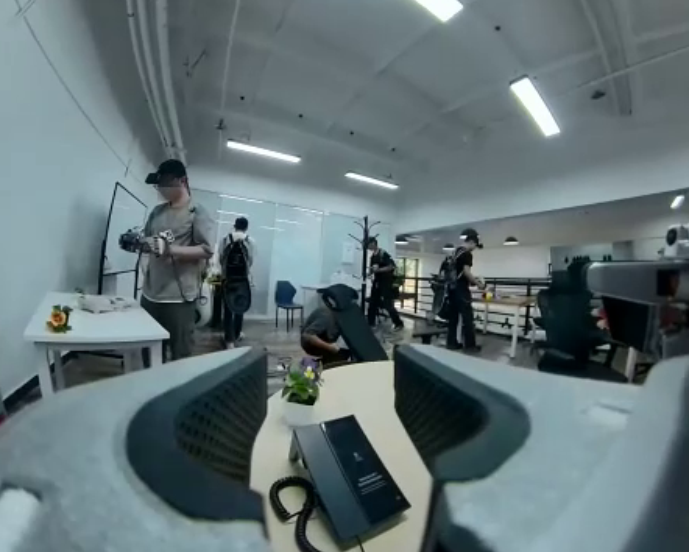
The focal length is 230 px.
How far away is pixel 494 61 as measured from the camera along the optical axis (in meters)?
1.918

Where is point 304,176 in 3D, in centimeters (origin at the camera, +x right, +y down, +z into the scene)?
(-88.5, -219.2, 486.8)

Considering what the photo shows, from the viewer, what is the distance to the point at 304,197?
4921mm

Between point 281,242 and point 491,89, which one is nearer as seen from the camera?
point 491,89

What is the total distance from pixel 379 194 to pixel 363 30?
421.1 cm

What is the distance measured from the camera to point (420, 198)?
532.1 cm

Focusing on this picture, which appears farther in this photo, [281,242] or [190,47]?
[281,242]

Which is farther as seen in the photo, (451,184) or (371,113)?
(451,184)

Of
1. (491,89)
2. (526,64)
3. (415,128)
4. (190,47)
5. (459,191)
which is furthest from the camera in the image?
(459,191)

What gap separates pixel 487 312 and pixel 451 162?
3209 millimetres

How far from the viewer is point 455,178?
14.808 feet

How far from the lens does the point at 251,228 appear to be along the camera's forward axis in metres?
4.414

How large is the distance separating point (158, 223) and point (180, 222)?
16.6cm

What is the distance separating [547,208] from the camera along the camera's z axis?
308.0cm

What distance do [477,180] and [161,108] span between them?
17.417ft

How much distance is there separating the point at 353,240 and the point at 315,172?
1.852 meters

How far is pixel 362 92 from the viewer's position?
2.876m

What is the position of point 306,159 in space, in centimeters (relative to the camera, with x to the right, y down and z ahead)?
(-85.7, -259.8, 481.7)

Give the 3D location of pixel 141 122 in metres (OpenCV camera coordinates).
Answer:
(-2.785, -1.978, 2.123)

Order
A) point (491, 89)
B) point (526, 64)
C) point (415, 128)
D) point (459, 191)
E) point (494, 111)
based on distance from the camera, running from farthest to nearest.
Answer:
point (459, 191) → point (415, 128) → point (494, 111) → point (491, 89) → point (526, 64)

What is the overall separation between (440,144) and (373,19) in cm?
303.0

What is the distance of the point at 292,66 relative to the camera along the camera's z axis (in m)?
2.354

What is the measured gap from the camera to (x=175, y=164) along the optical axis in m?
1.136
